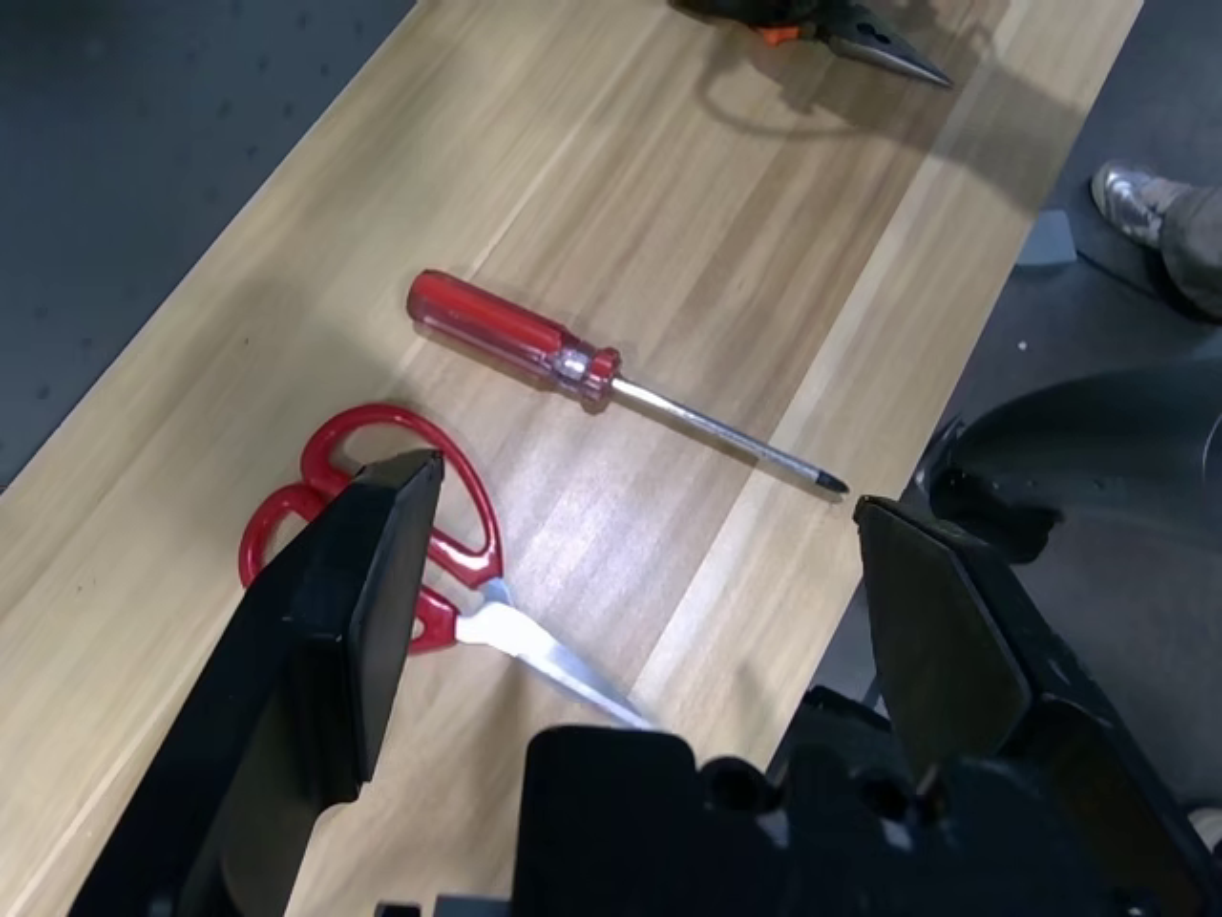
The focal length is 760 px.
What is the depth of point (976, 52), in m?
0.316
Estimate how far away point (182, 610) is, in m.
0.274
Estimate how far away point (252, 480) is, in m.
0.287
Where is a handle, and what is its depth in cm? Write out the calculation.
Pixel: (489, 323)
Edge pixels: (411, 287), (612, 380)
Size in pixels = √((612 - 411)² + (380 - 287)²) = 221 px
Actual size ≈ 8.7 cm
Distance from the camera = focal length × actual size / size in pixels = 760 × 8.7 / 221 = 29.9 cm
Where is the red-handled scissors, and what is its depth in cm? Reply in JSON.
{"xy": [499, 625], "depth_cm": 26.2}
